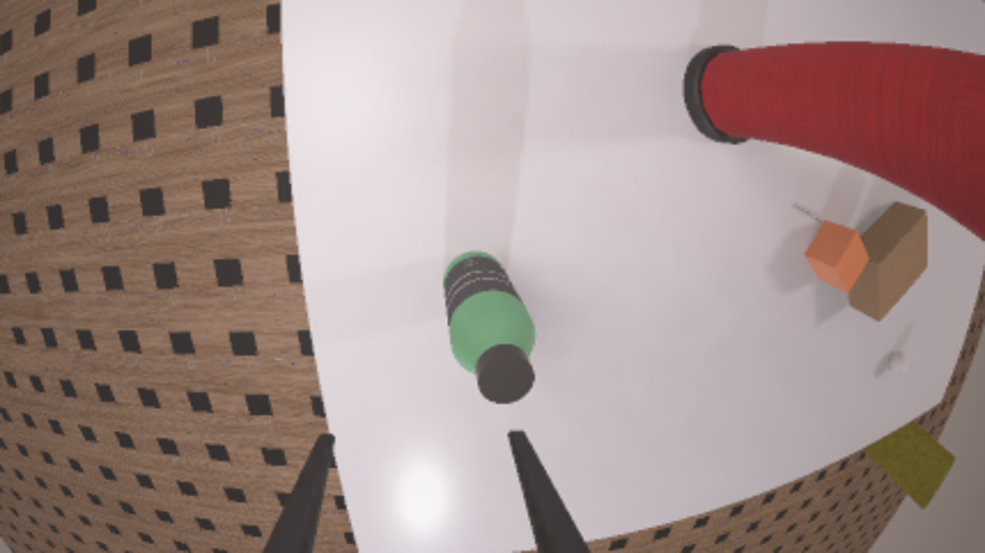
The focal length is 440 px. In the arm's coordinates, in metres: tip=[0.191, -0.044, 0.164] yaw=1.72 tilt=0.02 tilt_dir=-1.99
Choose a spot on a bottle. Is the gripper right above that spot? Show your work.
Bottle: at (490, 326)
Spot straight below the gripper: (422, 274)
Gap right in the picture ~ 0.038 m
Gap up in the picture ~ 0.011 m (as if seen from straight overhead; perspective puts the point's pixel below the landing spot)
Picture right, in the arm's axes = (cos(yaw), sin(yaw)) = (cos(1.72), sin(1.72)) = (-0.149, 0.989)
Picture up, in the arm's axes = (-sin(yaw), cos(yaw)) = (-0.989, -0.149)
Move = gap right * picture right + gap up * picture up = 0.038 * (-0.149, 0.989) + 0.011 * (-0.989, -0.149) = (-0.017, 0.036) m
Goal = tip + move = (0.191, -0.044) + (-0.017, 0.036) = (0.174, -0.008) m
Distance to move = sqrt((-0.017)**2 + 0.036**2) = 0.040 m
Lined up (within 0.02 m)? 0.040 >= 0.02, so no
